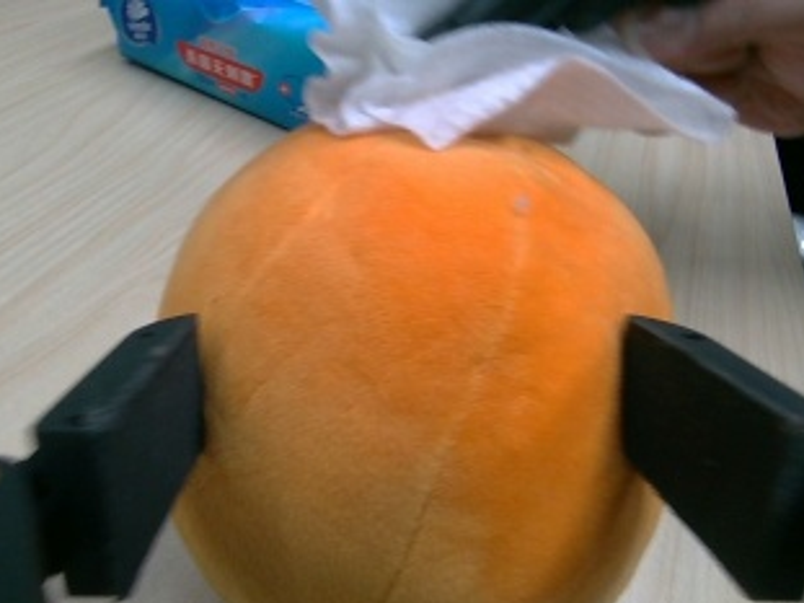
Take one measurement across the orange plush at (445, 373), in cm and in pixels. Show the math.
Physical span: about 6.5 cm
Endpoints: (205, 373), (619, 373)
Span in pixels = 619 - 205 = 414 px
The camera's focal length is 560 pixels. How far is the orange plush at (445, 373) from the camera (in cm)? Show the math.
Distance = focal length * physical span / span in pixels = 560 * 6.5 / 414 = 8.8 cm
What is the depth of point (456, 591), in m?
0.075
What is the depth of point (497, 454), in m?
0.077
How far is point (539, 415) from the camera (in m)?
0.080
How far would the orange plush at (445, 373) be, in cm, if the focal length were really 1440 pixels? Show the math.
Distance = focal length * physical span / span in pixels = 1440 * 6.5 / 414 = 22.6 cm
